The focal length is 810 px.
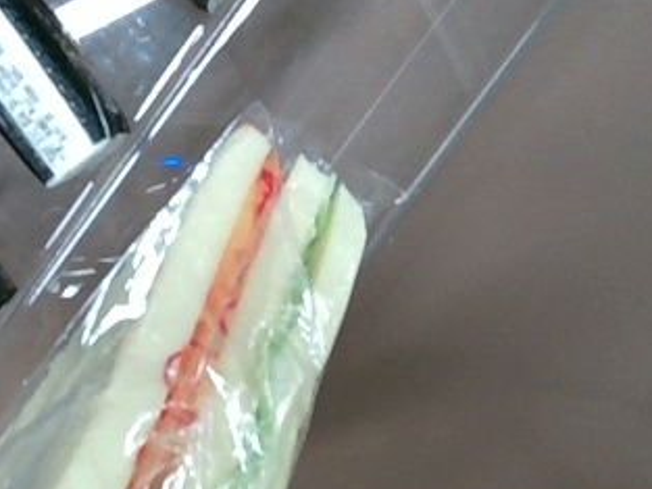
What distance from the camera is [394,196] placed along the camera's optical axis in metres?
0.397

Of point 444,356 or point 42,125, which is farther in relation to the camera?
point 444,356

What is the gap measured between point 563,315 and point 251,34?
20.6 cm

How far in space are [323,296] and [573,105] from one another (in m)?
0.242

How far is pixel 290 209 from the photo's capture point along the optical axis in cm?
21.6

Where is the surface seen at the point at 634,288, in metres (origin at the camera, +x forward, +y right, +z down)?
(0.420, 0.150, 0.022)

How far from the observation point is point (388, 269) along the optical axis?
1.316 feet

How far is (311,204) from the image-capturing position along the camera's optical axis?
0.221m

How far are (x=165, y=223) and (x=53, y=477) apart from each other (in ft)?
0.260

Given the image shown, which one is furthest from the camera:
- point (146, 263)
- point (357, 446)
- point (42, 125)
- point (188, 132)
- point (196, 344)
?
point (357, 446)

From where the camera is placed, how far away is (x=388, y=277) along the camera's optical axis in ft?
1.317

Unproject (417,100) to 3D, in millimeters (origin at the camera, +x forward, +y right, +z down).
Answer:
(393, 42, -69)

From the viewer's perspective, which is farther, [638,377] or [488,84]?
[638,377]

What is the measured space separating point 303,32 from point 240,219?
20.0 cm

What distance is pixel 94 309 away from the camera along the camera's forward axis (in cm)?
21.2

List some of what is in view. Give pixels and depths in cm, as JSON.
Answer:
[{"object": "sandwich", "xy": [180, 475], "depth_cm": 16.0}]

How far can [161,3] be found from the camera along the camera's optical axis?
363mm

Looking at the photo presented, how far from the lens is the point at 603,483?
0.429 meters
